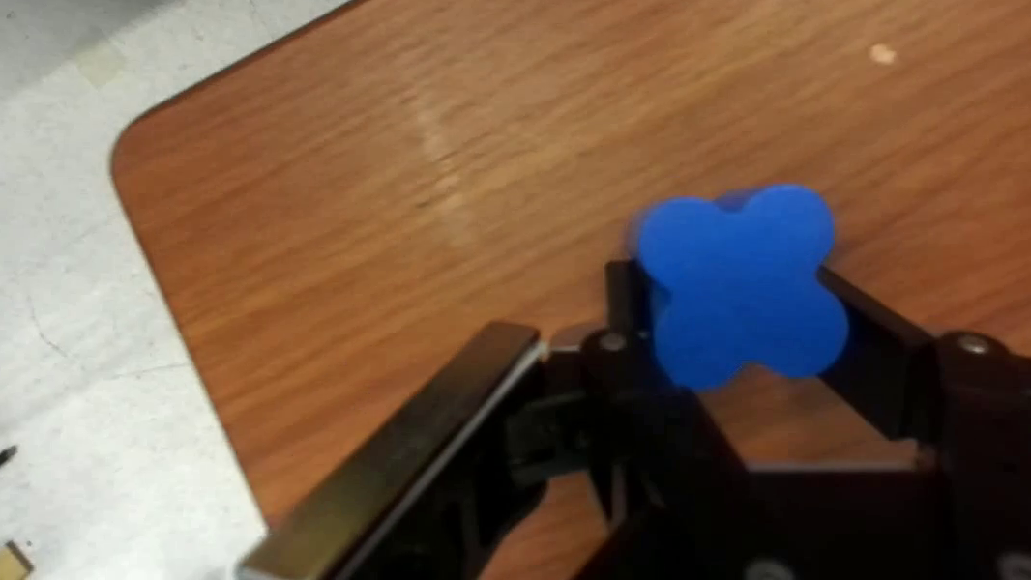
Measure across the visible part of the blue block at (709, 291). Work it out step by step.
Real size: about 3.2 cm
Endpoints: (651, 299), (816, 278)
Size in the image = sqrt((816 - 651)^2 + (299 - 278)^2) = 166 px
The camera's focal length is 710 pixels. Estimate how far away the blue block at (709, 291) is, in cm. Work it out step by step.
Distance from the camera = focal length * real size / size in the image = 710 * 3.2 / 166 = 13.7 cm
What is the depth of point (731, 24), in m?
0.179
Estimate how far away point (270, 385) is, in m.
0.187
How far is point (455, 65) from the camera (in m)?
0.183
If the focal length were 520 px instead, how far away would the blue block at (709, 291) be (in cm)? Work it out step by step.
Distance from the camera = focal length * real size / size in the image = 520 * 3.2 / 166 = 10.0 cm
